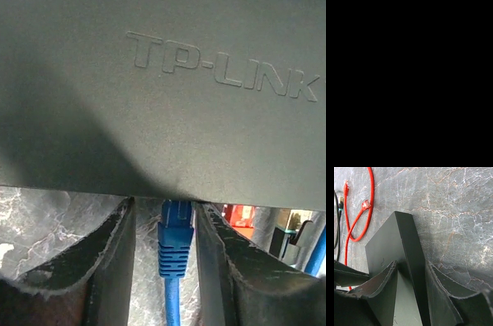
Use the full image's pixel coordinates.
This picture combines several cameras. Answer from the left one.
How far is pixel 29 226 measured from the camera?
0.471 ft

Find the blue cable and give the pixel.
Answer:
(171,319)

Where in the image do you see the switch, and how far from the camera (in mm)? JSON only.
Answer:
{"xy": [194, 88], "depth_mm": 123}

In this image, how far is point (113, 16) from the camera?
11.2 cm

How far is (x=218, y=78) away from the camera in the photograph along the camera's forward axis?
0.125 metres

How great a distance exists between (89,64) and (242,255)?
7.3 cm

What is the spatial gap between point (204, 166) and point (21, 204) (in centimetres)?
7.3

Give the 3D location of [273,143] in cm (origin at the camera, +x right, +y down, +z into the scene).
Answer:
(4.2, -0.7, 13.4)

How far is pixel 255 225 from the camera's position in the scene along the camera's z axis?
17.3 cm

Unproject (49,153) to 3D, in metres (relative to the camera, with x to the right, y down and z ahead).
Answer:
(-0.036, -0.003, 0.115)

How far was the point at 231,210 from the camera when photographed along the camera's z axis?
0.500ft

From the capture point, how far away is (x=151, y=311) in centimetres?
16.6

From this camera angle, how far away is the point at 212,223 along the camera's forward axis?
0.111 m

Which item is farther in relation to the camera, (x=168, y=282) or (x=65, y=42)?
(x=168, y=282)

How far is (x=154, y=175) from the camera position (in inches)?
4.93

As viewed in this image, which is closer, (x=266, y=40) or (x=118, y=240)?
(x=118, y=240)

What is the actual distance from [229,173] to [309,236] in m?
0.079

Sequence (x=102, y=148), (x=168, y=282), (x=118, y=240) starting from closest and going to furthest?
(x=118, y=240) → (x=102, y=148) → (x=168, y=282)

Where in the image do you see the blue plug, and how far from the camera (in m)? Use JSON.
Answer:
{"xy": [175, 240], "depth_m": 0.141}
